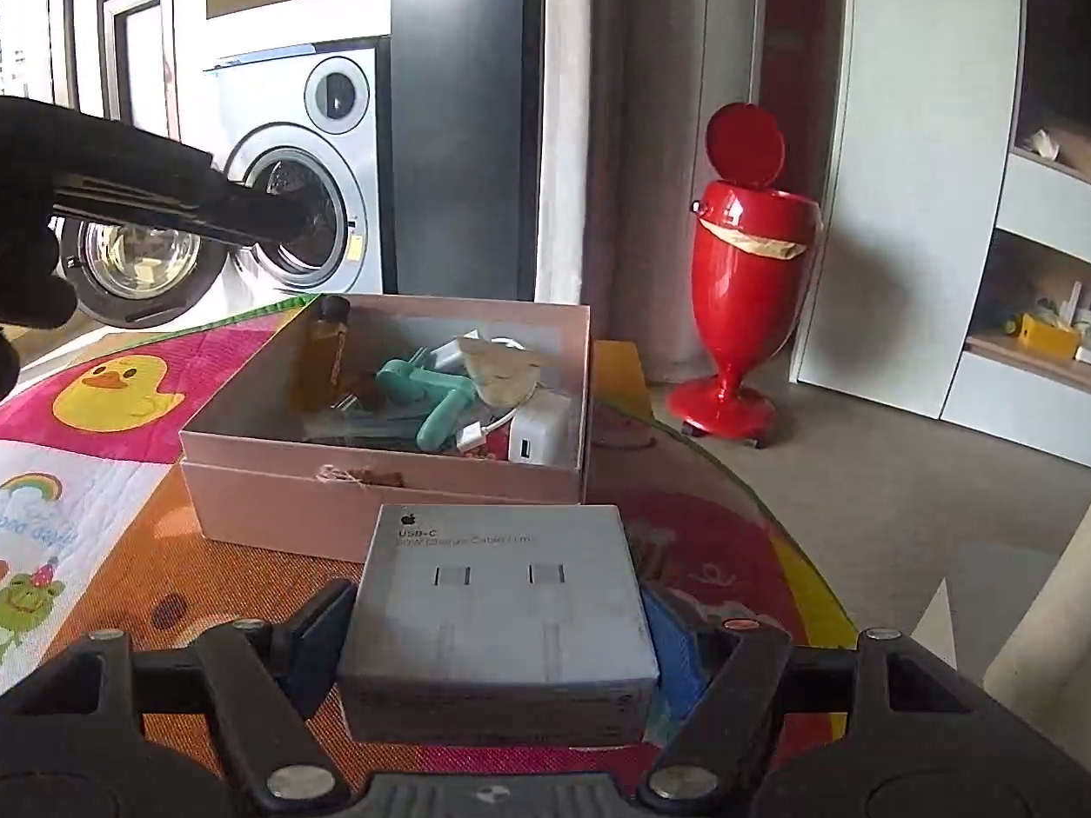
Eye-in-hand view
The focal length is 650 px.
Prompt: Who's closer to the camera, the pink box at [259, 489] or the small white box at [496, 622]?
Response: The small white box

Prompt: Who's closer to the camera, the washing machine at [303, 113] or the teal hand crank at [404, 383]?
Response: The teal hand crank

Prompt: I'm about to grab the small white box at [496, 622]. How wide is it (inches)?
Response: 2.2 inches

